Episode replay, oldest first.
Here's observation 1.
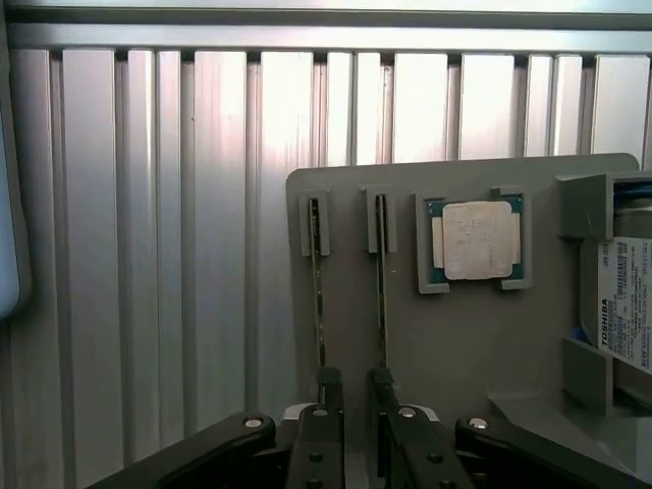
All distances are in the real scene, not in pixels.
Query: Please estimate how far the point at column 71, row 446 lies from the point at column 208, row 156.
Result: 8.1 inches.
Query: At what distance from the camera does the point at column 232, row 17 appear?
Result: 9.3 inches.
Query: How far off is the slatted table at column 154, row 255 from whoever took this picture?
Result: 9.7 inches.
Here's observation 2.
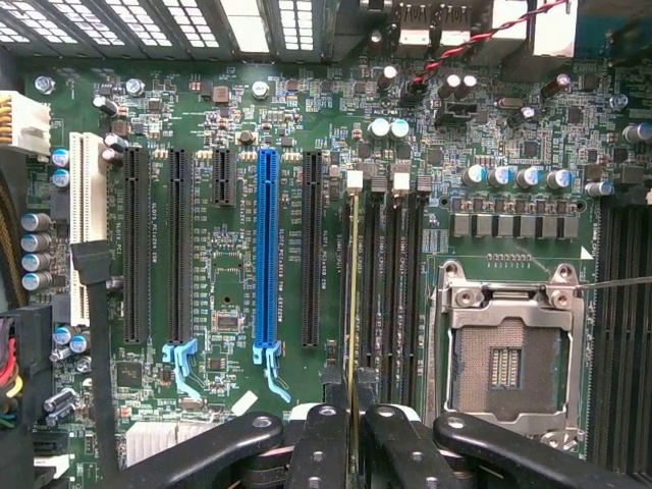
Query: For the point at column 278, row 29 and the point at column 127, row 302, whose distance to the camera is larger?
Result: The point at column 127, row 302.
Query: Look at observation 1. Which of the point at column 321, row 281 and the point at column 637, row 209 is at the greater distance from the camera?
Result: The point at column 321, row 281.
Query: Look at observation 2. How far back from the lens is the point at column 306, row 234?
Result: 7.4 inches.
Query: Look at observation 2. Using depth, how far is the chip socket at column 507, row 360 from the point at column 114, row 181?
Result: 8.1 inches.
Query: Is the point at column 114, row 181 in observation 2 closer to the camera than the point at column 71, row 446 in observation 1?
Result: Yes.
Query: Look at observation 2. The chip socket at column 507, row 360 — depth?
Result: 7.6 inches.
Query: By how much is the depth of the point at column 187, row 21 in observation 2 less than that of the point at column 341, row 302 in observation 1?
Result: 3.4 inches.
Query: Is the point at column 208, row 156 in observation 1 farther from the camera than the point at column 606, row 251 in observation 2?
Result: Yes.
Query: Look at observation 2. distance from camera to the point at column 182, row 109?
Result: 7.4 inches.
